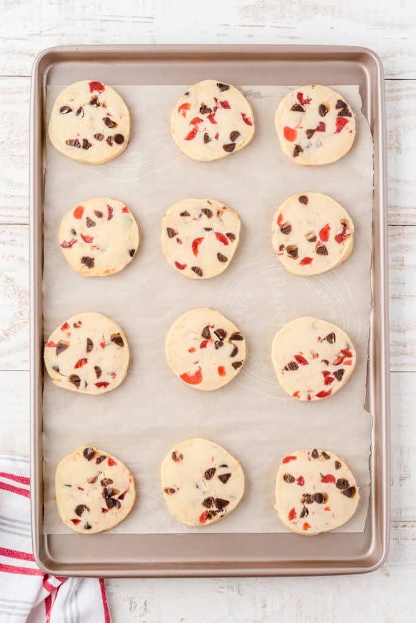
Am I right that the parchment paper is wider than 15 centimeters?
A) No
B) Yes
B)
How wide is the raw cookie dough round seen at (93, 491) from the gripper's point of view?
A) 4 centimeters
B) 6 centimeters
C) 1 centimeter
D) 2 centimeters
B)
Looking at the unbaked shortbread cookie seen at (201, 482), how wide is it?
A) 20 centimeters
B) 4 centimeters
C) 7 centimeters
D) 12 centimeters
C)
Estimate depth: the unbaked shortbread cookie seen at (201, 482).
A) 38 centimeters
B) 73 centimeters
B)
